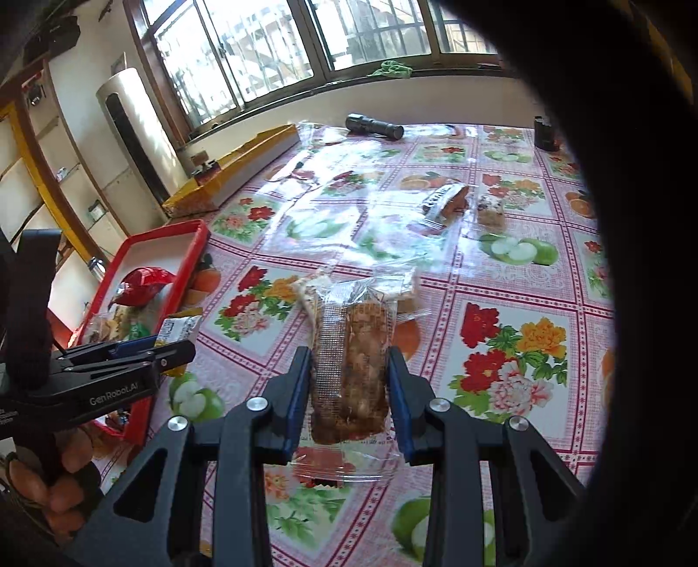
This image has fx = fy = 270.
- deeper object, the spot at pixel (x=221, y=93) vs the spot at pixel (x=231, y=293): The spot at pixel (x=221, y=93)
- farther of the spot at pixel (x=361, y=108) and the spot at pixel (x=554, y=237): The spot at pixel (x=361, y=108)
- nearest pick (the spot at pixel (x=369, y=70), the spot at pixel (x=577, y=302)): The spot at pixel (x=577, y=302)
- lens-to-spot at pixel (x=472, y=319) distance: 192 millimeters
- distance from the spot at pixel (x=231, y=293) to the spot at pixel (x=554, y=237): 364 millimeters
- the spot at pixel (x=472, y=319) → the spot at pixel (x=369, y=70) length: 1390 millimeters
